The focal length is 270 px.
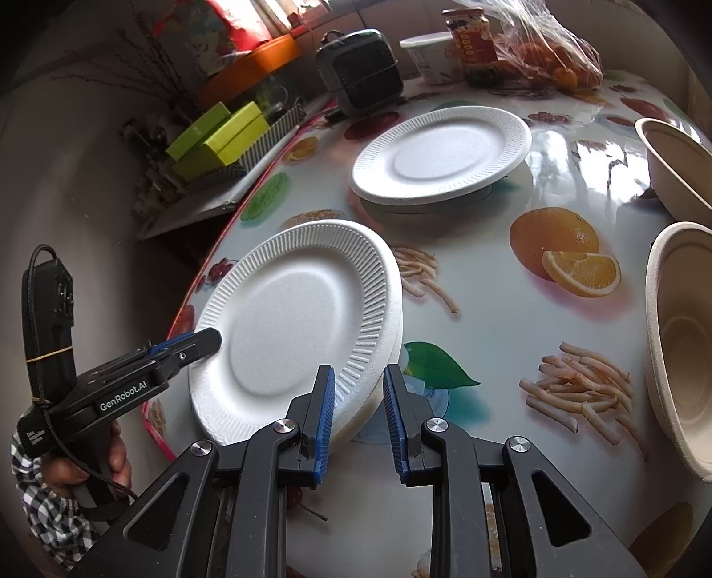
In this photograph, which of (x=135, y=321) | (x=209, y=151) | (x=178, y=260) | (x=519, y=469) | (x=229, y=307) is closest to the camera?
(x=519, y=469)

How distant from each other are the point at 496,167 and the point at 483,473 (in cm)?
18.7

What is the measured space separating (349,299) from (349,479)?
4.09 inches

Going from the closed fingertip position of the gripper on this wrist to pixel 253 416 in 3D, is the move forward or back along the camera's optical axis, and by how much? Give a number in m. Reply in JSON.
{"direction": "forward", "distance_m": 0.020}

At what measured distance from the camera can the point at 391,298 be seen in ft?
0.444

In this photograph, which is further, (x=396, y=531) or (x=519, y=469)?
(x=396, y=531)

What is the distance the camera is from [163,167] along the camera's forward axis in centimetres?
64.9

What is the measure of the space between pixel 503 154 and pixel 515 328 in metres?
0.140

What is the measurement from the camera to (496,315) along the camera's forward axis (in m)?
0.136

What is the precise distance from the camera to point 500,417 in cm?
11.0

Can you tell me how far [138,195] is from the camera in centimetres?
72.9

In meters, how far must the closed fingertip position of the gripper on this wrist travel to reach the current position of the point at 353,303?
0.047

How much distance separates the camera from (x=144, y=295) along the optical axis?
0.838 metres

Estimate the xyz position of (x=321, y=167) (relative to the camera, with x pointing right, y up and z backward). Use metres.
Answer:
(-0.042, 0.167, -0.309)

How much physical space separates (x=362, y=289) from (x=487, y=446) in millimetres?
109

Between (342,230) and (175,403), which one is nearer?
(342,230)

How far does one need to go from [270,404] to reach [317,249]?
0.111 metres

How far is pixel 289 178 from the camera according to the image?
13.04 inches

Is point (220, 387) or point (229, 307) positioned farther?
point (229, 307)

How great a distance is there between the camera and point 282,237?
0.694 ft

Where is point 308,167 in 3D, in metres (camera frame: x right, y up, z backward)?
(-0.061, 0.176, -0.325)

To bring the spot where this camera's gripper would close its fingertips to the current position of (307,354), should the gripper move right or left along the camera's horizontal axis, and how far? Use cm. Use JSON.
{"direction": "left", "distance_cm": 2.9}

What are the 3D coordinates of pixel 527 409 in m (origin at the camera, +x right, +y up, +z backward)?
(0.083, -0.051, -0.106)

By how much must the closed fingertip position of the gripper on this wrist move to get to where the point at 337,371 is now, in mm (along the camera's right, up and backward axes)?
(-10, 1, -8)

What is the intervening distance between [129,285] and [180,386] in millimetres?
880

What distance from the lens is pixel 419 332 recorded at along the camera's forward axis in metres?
0.152

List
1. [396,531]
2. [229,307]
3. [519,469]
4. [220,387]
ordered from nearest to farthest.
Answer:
[519,469]
[396,531]
[220,387]
[229,307]
